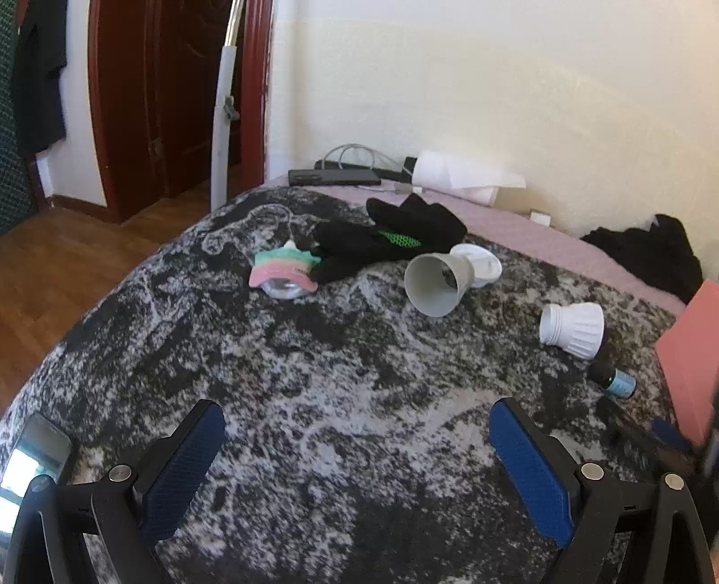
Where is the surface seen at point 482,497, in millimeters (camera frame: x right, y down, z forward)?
(84, 135, 149)

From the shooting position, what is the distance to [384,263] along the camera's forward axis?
314 millimetres

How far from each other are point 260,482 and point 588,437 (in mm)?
269

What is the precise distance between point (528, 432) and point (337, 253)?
0.813ft

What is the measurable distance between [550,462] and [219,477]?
0.18m

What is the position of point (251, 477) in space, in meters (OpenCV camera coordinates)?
(-0.068, 0.114, 0.150)

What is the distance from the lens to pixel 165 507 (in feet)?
0.16

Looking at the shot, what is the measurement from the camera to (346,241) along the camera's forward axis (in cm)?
29.0

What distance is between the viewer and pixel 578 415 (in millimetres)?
192

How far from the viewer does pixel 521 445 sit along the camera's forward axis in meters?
0.08

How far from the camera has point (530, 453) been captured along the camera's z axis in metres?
0.07

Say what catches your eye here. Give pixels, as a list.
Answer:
- white bowl (481, 264)
- blue label (618, 382)
- phone (36, 456)
- grey cup (437, 284)

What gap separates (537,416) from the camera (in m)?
0.19

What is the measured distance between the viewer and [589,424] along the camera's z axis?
18.3 centimetres

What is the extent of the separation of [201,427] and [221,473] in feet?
0.34
